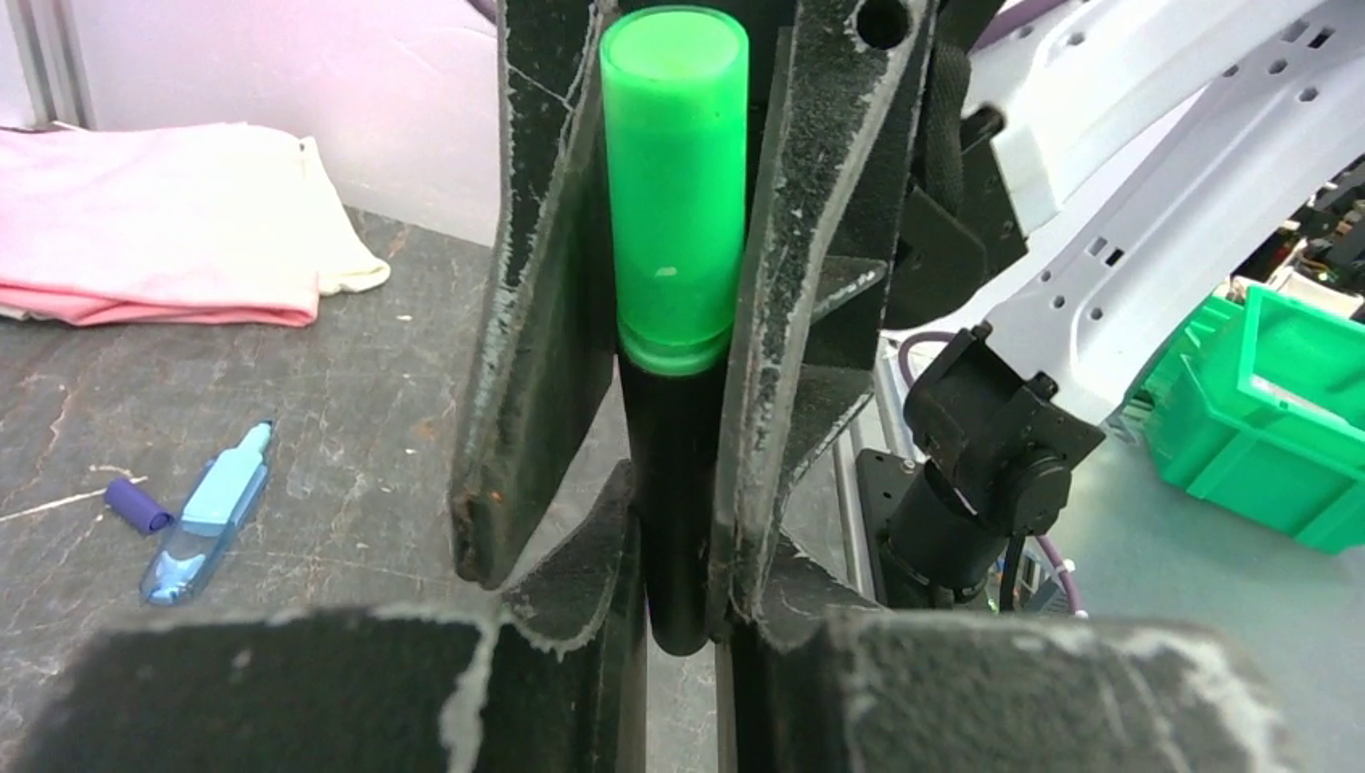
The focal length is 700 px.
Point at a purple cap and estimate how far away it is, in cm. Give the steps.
Position in the image: (129, 503)
Edges: (110, 486), (161, 527)
Span in the image = sqrt((161 - 110)^2 + (527 - 486)^2) = 65 px
True span ≈ 3.1 cm
Distance = focal length * true span / span in the image = 700 * 3.1 / 65 = 33.4 cm
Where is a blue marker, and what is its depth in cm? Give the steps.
Position in the image: (224, 498)
Edges: (189, 499), (237, 529)
Span in the image = sqrt((237 - 189)^2 + (529 - 499)^2) = 57 px
True span ≈ 2.5 cm
Distance = focal length * true span / span in the image = 700 * 2.5 / 57 = 30.7 cm
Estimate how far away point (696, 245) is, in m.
0.074
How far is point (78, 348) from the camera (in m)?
0.391
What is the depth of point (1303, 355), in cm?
61.9
